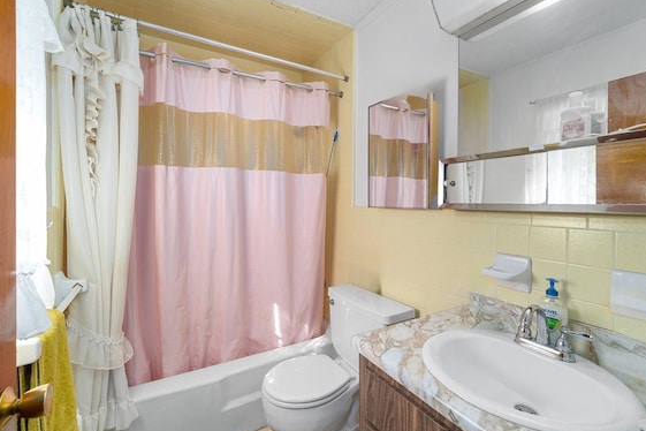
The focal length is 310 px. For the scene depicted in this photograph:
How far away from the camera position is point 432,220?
53.7 inches

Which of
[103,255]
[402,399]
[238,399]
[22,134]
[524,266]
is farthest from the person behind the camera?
[238,399]

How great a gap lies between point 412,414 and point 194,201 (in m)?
1.38

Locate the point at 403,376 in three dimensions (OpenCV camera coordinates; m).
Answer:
(0.21, 0.42, 0.81)

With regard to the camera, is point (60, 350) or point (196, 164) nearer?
point (60, 350)

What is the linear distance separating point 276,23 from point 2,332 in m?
1.84

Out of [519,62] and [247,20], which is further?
[247,20]

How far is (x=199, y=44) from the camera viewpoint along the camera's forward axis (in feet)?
6.23

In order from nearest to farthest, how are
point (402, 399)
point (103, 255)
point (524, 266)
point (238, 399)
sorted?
point (402, 399) → point (524, 266) → point (103, 255) → point (238, 399)

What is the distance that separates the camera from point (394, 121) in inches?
60.6

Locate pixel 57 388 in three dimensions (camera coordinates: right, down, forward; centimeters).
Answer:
(-68, 44, 79)

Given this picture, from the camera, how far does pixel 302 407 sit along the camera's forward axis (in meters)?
1.21

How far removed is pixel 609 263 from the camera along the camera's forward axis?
2.77ft

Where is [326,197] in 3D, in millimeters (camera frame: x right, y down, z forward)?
(24, -129, 2126)

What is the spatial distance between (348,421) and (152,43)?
235cm

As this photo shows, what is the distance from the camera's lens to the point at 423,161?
4.47ft

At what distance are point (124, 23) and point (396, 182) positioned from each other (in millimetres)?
1414

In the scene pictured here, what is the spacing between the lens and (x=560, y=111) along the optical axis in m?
0.92

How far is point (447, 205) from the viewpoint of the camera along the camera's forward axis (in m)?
1.25

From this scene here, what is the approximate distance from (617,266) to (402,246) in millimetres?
810

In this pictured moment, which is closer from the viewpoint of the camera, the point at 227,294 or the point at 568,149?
the point at 568,149

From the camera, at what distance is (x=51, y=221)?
99 cm

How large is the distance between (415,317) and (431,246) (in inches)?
13.7
